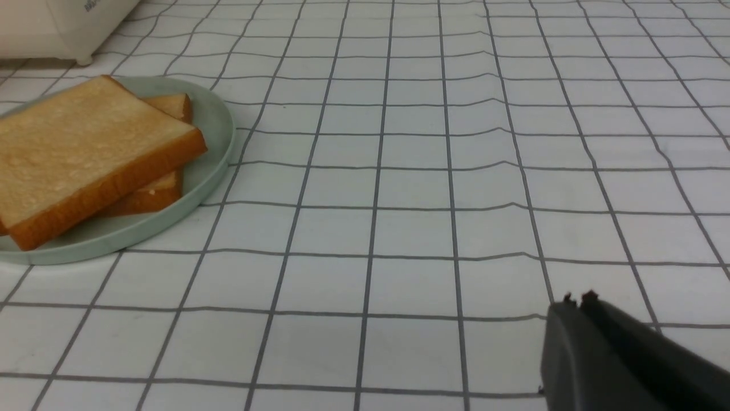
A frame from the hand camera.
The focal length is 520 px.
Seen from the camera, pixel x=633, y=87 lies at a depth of 16.1 inches.
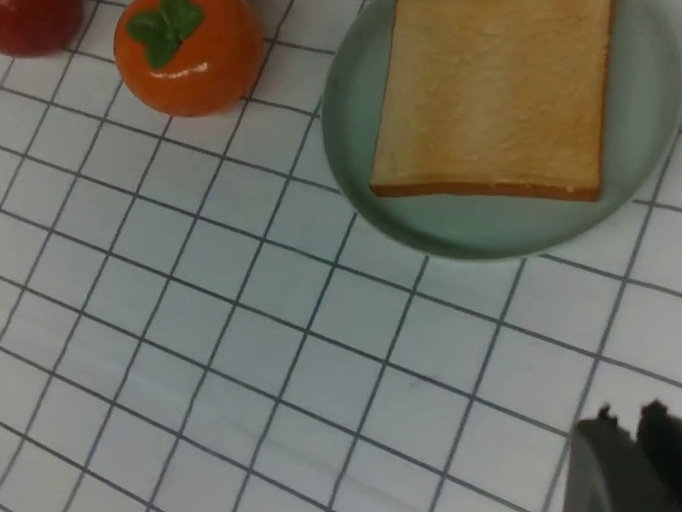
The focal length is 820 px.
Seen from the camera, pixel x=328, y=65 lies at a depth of 19.6 inches.
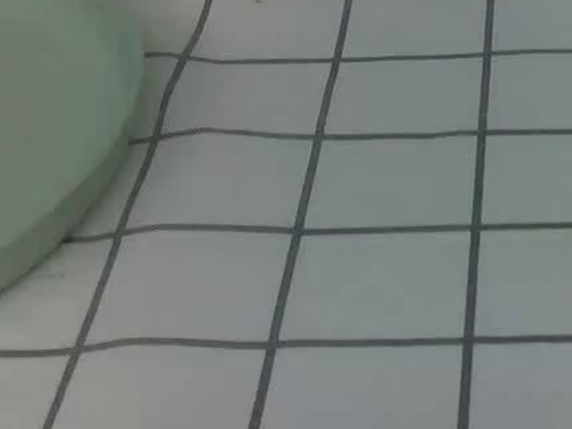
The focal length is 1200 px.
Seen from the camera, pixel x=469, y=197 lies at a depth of 12.8 inches.
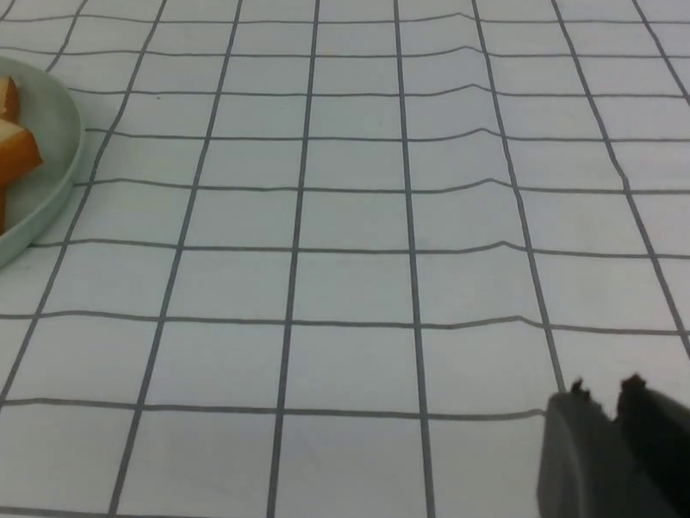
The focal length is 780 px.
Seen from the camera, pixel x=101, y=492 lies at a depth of 9.4 inches.
